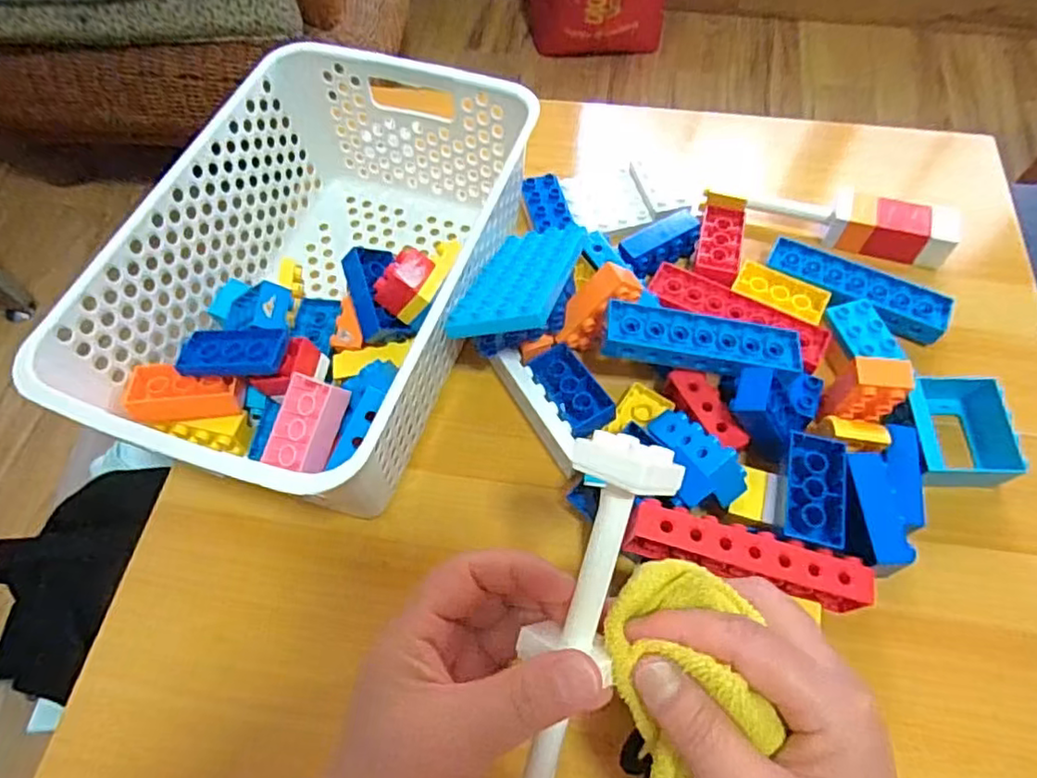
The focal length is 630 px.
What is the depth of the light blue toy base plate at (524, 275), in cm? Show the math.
Opposite edges: (447, 336), (586, 231)
True size ≈ 11.5 cm
Size in the image = √((586 − 447)² + (336 − 231)²) = 174 px
Distance from the camera = focal length × true size ÷ size in the image = 630 × 11.5 ÷ 174 = 41.6 cm
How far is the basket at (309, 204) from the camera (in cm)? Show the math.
Opposite edges: (378, 52), (193, 467)
True size ≈ 30.6 cm
Size in the image = √((378 − 193)² + (467 − 52)²) = 454 px
Distance from the camera = focal length × true size ÷ size in the image = 630 × 30.6 ÷ 454 = 42.5 cm
